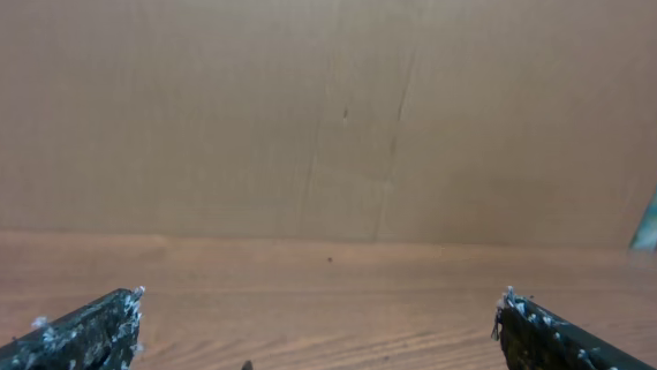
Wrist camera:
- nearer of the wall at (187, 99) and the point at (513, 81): The wall at (187, 99).
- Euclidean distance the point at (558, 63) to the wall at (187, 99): 670 mm.
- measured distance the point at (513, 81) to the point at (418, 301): 445 mm.
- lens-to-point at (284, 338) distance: 419 mm.
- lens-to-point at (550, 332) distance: 76 mm.
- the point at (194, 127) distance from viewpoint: 571 mm.
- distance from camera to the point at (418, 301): 534 mm.
